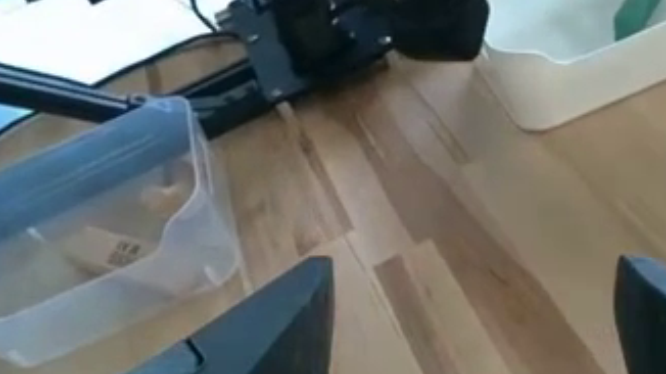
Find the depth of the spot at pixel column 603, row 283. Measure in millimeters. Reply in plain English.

I'd say 379 millimetres.

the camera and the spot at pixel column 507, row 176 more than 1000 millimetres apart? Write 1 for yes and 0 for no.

0

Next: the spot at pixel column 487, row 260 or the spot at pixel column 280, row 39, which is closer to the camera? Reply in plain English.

The spot at pixel column 487, row 260, by the look of it.

